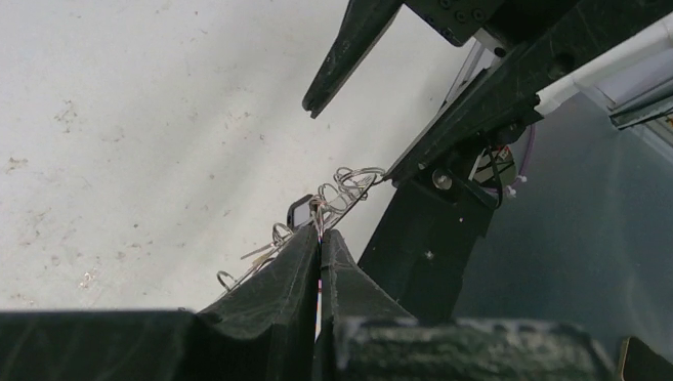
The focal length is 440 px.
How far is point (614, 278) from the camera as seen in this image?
2.167 ft

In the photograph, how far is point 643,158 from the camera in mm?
778

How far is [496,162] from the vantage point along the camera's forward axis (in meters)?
0.64

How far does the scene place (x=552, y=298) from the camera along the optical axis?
1.989 feet

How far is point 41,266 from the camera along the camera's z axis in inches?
16.15

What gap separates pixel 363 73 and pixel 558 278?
0.40 m

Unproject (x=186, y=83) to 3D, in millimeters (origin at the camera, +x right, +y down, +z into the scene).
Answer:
(-177, -126, 521)

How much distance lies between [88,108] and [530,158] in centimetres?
60.1

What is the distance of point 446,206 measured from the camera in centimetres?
58.7

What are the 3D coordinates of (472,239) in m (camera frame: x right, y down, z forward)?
(0.180, 0.064, 0.586)

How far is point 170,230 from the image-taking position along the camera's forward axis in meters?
0.46

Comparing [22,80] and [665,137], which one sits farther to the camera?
[665,137]

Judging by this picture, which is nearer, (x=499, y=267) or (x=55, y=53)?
(x=55, y=53)

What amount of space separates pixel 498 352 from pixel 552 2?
0.18 meters

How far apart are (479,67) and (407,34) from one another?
13.3 cm

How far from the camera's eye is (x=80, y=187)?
44.4 cm

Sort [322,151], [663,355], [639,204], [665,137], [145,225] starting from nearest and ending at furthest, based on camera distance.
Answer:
[145,225] → [322,151] → [663,355] → [639,204] → [665,137]

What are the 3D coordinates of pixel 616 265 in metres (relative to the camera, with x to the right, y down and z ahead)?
(0.426, 0.114, 0.670)

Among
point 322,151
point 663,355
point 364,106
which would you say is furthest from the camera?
point 663,355

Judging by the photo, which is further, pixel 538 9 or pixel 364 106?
pixel 364 106

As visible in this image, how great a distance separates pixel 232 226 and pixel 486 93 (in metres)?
0.37

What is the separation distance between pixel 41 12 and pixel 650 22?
1.875 ft

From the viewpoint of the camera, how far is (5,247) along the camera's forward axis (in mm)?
405
